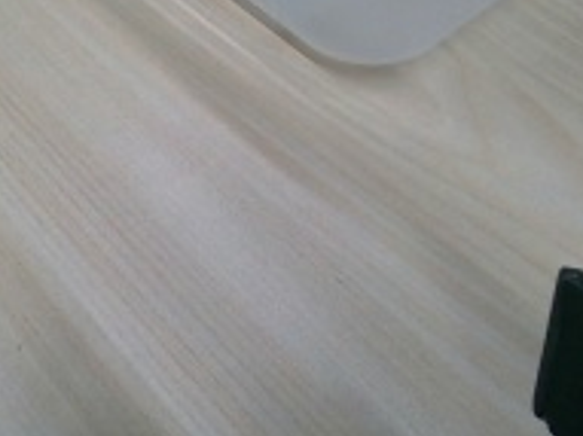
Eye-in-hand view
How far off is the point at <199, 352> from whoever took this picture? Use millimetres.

134 millimetres

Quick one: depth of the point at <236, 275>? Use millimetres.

144 millimetres

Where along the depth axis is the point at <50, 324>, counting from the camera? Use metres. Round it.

0.13 metres

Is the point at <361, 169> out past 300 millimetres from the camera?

no

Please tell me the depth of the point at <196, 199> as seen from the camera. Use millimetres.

153 millimetres

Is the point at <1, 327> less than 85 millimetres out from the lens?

no

